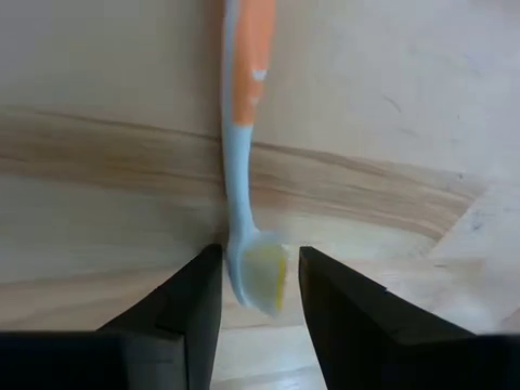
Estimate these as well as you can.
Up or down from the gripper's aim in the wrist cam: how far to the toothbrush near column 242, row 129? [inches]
up: 1.7 inches
